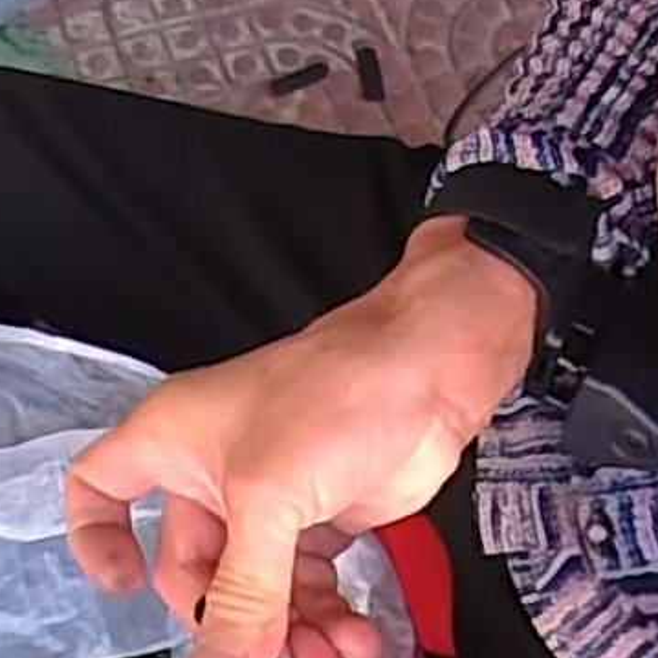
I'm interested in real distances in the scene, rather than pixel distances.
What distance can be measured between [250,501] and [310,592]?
1.84 inches

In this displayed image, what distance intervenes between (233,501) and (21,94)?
384mm

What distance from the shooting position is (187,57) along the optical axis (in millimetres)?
962

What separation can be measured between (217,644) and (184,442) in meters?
0.052

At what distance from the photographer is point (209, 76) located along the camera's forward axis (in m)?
0.960

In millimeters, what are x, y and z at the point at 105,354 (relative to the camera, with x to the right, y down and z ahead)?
(-97, 11, 465)

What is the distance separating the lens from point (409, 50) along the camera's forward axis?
100.8 centimetres

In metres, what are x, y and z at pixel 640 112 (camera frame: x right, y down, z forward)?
(0.101, -0.070, 0.345)

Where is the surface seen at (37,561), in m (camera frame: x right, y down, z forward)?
(-0.119, 0.093, 0.445)

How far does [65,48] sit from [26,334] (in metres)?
0.568

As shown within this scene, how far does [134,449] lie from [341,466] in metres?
0.065

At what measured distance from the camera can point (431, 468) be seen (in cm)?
30.3

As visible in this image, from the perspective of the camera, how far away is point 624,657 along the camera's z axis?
37.7 cm

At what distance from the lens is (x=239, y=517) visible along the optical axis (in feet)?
0.922

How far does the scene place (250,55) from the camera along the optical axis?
3.198ft

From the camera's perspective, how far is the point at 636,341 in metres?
0.327

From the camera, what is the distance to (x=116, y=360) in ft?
1.533
